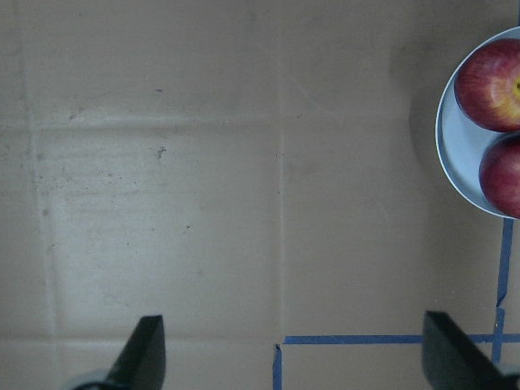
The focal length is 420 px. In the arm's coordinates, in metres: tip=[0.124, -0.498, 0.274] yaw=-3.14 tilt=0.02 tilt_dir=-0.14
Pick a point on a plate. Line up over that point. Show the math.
Plate: pixel (463, 142)
Going straight down, the gripper lands at: (278, 202)
Gap right in the image ~ 0.177 m
Gap up in the image ~ 0.056 m
Image right, in the arm's axes = (cos(yaw), sin(yaw)) = (cos(-3.14), sin(-3.14)) = (-1.000, -0.002)
Image up, in the arm's axes = (-sin(yaw), cos(yaw)) = (0.002, -1.000)
Move = gap right * image right + gap up * image up = 0.177 * (-1.000, -0.002) + 0.056 * (0.002, -1.000) = (-0.177, -0.056) m
New position = tip + move = (0.124, -0.498) + (-0.177, -0.056) = (-0.053, -0.554) m
Length of the move = sqrt((-0.177)**2 + (-0.056)**2) = 0.186 m
Lined up before moving (within 0.02 m)? 0.186 >= 0.02, so no
